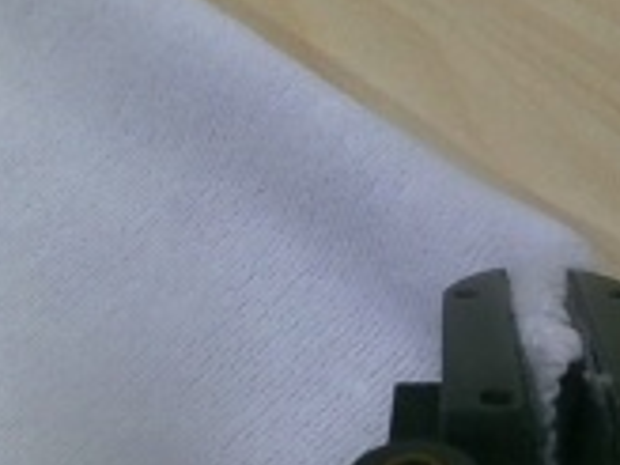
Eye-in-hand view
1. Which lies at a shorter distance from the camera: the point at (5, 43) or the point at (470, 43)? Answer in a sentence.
It looks like the point at (470, 43) is nearer.
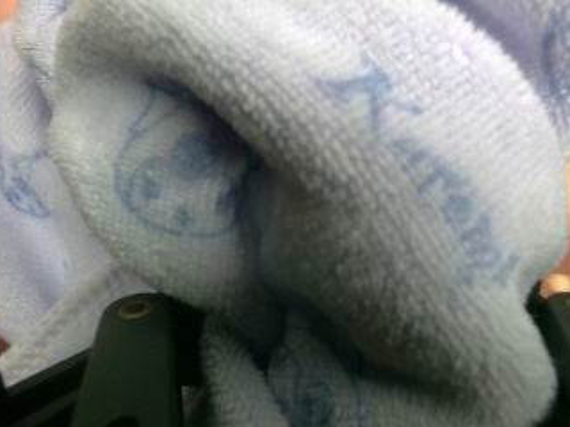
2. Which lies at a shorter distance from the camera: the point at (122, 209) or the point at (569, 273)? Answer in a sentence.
It looks like the point at (122, 209) is nearer.
